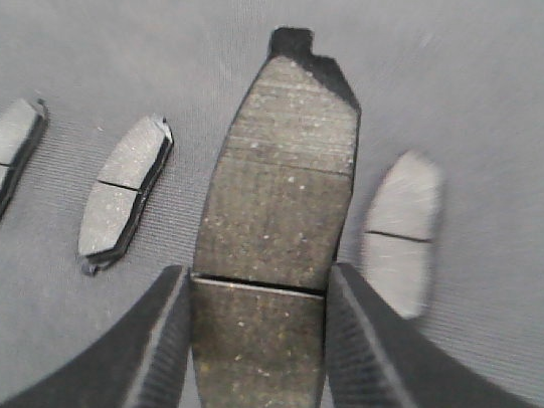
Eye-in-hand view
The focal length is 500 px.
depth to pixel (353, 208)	30.1 cm
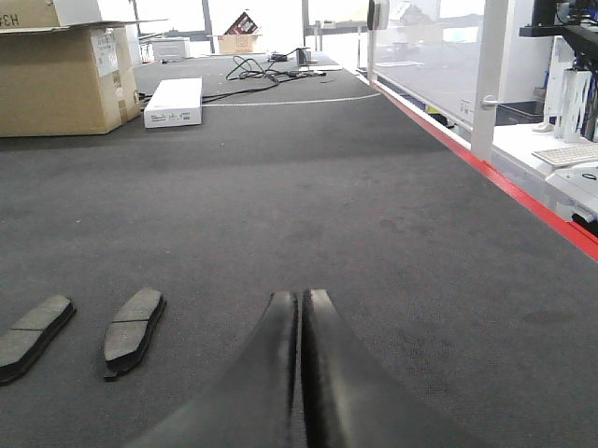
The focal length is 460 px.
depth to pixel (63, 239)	60.9 cm
